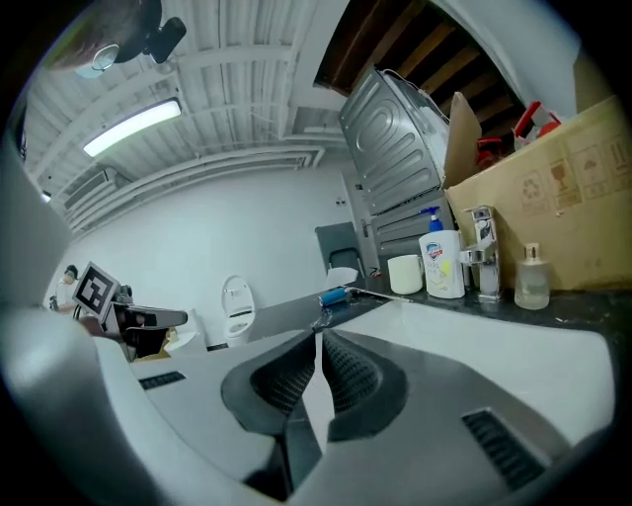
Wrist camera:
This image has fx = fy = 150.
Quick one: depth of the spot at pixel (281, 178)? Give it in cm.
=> 230.7 cm
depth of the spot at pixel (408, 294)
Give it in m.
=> 0.362 m
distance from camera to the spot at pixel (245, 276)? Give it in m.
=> 2.009 m
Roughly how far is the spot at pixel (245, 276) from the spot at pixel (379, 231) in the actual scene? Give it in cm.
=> 187.0 cm
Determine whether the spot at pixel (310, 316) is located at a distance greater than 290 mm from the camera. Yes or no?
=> yes
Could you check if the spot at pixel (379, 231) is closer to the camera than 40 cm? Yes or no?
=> no
